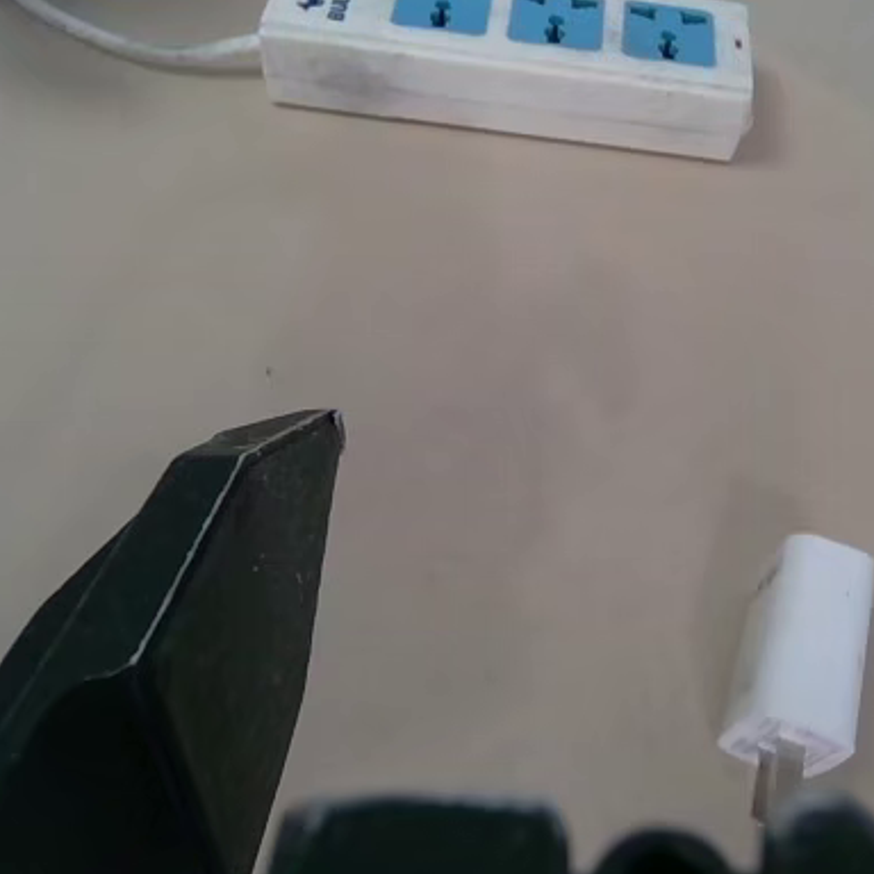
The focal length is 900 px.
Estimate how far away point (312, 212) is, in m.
0.29
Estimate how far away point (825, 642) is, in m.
0.20
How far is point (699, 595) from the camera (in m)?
0.24
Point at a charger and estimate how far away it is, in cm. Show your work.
Pixel: (804, 658)
Endpoints: (736, 668), (858, 695)
Apparent size = sqrt((858 - 736)^2 + (695 - 668)^2) = 125 px
Physical size: about 2.7 cm
Depth = focal length * physical size / apparent size = 900 * 2.7 / 125 = 19.4 cm
